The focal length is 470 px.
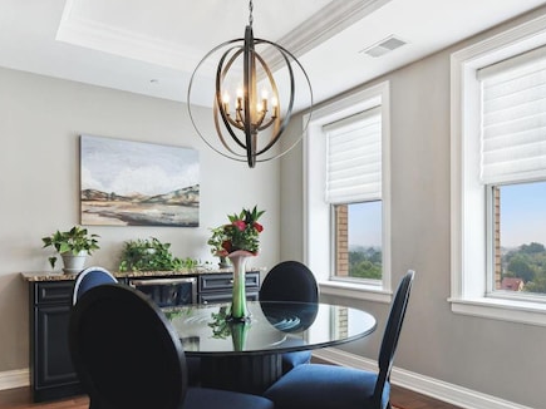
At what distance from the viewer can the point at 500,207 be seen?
10.7 ft

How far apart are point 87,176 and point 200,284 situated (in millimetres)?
1360

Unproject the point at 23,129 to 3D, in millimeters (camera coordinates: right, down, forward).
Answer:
(-2041, -610, 4078)

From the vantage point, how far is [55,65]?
3.98 meters

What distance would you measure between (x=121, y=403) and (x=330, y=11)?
2.66 metres

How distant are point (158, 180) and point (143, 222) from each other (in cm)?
43

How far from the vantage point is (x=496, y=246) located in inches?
128

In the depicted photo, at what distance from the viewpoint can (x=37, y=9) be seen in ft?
10.0

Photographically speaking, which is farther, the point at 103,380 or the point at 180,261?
the point at 180,261

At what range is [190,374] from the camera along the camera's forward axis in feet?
8.43

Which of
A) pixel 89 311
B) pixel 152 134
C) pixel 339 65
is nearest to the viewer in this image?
pixel 89 311

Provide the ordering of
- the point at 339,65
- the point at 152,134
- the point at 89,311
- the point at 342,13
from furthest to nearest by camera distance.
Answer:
1. the point at 152,134
2. the point at 339,65
3. the point at 342,13
4. the point at 89,311

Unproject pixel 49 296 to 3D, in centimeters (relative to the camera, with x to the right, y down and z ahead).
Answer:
(-164, 69, 362)

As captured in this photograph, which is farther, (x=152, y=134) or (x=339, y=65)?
(x=152, y=134)

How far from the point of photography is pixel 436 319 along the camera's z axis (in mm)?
3389

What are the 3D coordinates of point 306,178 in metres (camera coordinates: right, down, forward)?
(0.37, -0.27, 4.97)

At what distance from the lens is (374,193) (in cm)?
433

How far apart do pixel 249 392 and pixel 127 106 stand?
3164 mm

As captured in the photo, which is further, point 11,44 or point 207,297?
point 207,297

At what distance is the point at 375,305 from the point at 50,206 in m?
2.89

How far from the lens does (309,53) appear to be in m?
3.61

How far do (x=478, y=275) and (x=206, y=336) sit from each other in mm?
2118

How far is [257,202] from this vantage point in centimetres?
527
